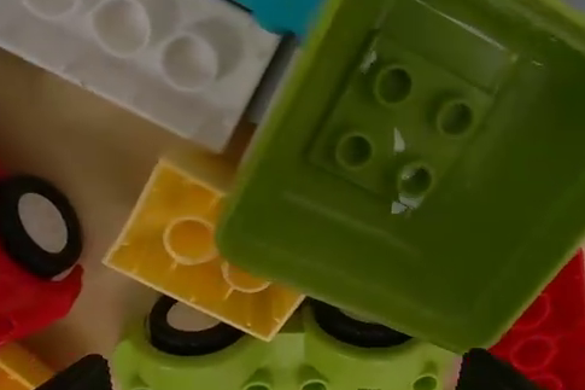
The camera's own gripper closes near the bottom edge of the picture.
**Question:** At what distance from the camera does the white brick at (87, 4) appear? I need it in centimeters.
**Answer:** 10.3 cm.

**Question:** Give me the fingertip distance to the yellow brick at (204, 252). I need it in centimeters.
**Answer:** 3.8 cm.

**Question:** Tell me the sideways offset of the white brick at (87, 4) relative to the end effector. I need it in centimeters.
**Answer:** 4.4 cm to the left.

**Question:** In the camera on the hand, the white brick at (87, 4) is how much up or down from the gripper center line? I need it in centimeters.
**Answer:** 6.7 cm up.

